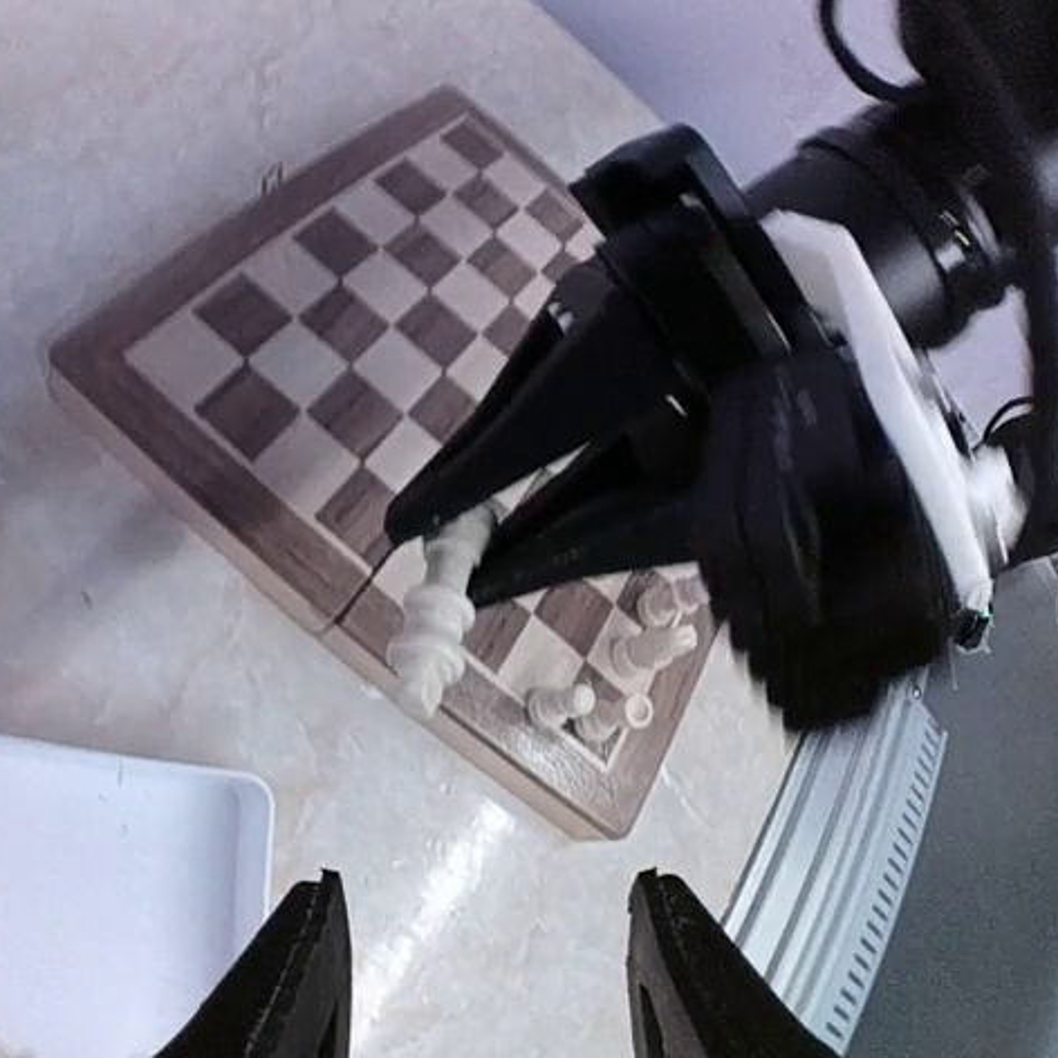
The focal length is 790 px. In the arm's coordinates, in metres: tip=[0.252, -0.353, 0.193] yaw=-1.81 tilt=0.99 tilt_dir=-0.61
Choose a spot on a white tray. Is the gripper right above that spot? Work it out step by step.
White tray: pixel (84, 888)
Where the gripper would land: (228, 878)
Offset right in the image: about -0.049 m
Offset up in the image: about -0.008 m
Image right, in the arm's axes = (cos(yaw), sin(yaw)) = (cos(-1.81), sin(-1.81)) = (-0.237, -0.972)
Image up, in the arm's axes = (-sin(yaw), cos(yaw)) = (0.972, -0.237)
Move = offset right * image right + offset up * image up = -0.049 * (-0.237, -0.972) + (-0.008) * (0.972, -0.237) = (0.004, 0.050) m
Goal = tip + move = (0.252, -0.353) + (0.004, 0.050) = (0.256, -0.303) m
Length of the move = sqrt(0.004^2 + 0.050^2) = 0.050 m
Lined up (within 0.02 m)? 0.050 >= 0.02, so no
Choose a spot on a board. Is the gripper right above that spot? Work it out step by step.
Board: pixel (283, 373)
Where the gripper would land: (228, 878)
Offset right in the image: about 0.000 m
Offset up in the image: about 0.182 m
Image right, in the arm's axes = (cos(yaw), sin(yaw)) = (cos(-1.81), sin(-1.81)) = (-0.237, -0.972)
Image up, in the arm's axes = (-sin(yaw), cos(yaw)) = (0.972, -0.237)
Move = offset right * image right + offset up * image up = 0.000 * (-0.237, -0.972) + 0.182 * (0.972, -0.237) = (0.177, -0.043) m
Goal = tip + move = (0.252, -0.353) + (0.177, -0.043) = (0.429, -0.396) m
Length of the move = sqrt(0.177^2 + (-0.043)^2) = 0.182 m
Lined up (within 0.02 m)? 0.182 >= 0.02, so no
